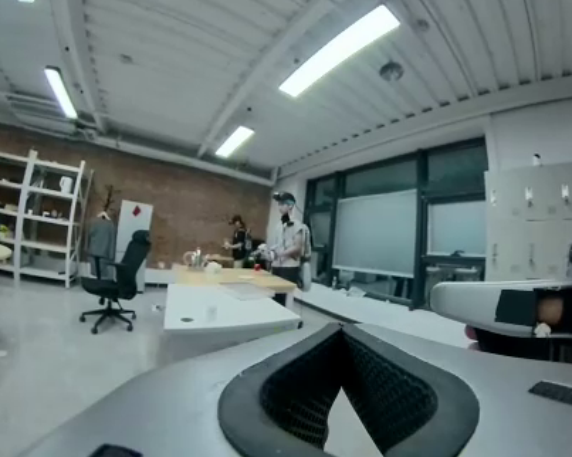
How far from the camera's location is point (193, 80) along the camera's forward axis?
2251mm

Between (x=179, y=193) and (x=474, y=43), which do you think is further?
(x=179, y=193)

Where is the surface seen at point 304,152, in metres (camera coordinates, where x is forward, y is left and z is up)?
(4.021, -0.323, 1.471)

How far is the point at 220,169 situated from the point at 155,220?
1.661 metres

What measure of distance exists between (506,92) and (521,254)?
1.709 metres

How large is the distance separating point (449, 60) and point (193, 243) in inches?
197.93

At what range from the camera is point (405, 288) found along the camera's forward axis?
258.2 centimetres

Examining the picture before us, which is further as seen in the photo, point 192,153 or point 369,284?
point 192,153

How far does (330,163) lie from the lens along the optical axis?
3662 millimetres

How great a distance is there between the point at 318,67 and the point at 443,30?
1073mm

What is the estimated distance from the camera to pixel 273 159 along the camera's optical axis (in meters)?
4.614

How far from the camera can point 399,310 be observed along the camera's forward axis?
2397 mm

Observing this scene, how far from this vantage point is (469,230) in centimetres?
192.2

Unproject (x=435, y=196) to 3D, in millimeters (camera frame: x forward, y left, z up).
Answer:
(2244, -1839, 397)

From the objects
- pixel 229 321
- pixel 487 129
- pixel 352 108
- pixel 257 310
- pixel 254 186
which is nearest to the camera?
pixel 229 321

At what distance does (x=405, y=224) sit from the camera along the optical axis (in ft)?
8.774

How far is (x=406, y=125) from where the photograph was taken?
2.303 meters

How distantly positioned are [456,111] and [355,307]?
114.89 inches

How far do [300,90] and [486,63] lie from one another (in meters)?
1.780

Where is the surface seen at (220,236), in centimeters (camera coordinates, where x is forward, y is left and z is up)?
(481.5, 144.3, -17.5)

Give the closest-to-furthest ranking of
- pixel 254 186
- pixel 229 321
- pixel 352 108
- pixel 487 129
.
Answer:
pixel 229 321
pixel 487 129
pixel 352 108
pixel 254 186

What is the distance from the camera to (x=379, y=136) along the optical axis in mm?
2678

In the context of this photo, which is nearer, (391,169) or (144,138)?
(391,169)
